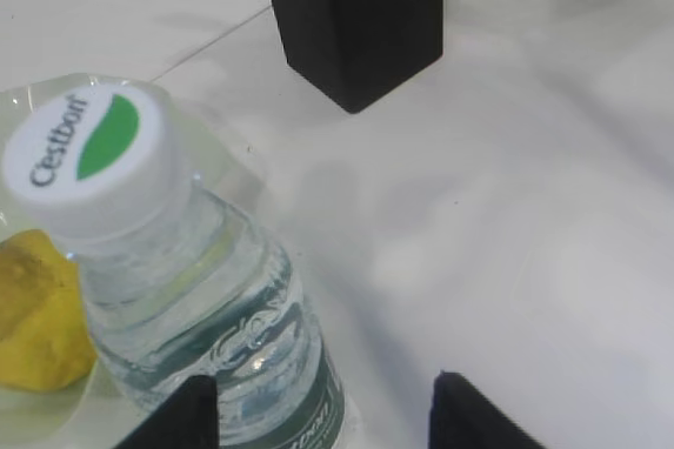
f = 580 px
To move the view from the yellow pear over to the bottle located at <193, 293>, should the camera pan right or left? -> right
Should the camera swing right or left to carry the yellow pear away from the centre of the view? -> right
